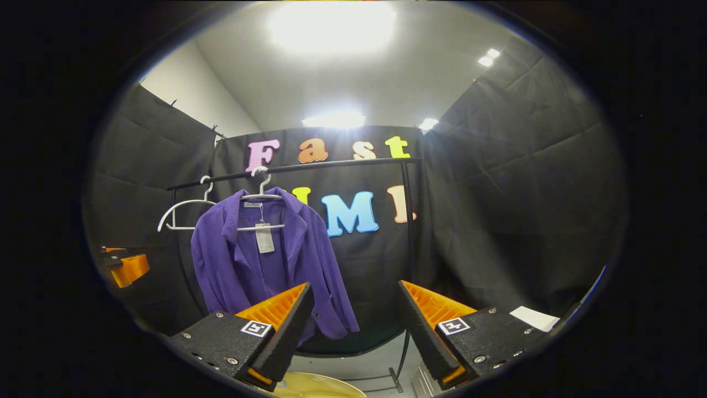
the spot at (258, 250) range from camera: 42.3 centimetres
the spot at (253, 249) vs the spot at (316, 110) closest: The spot at (253, 249)
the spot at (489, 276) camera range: 63.8 centimetres
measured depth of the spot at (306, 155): 126.8 centimetres
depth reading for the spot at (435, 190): 114.9 centimetres
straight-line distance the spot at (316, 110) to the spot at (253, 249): 299.0 centimetres
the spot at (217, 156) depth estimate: 112.9 centimetres
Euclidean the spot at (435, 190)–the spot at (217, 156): 178.3 centimetres
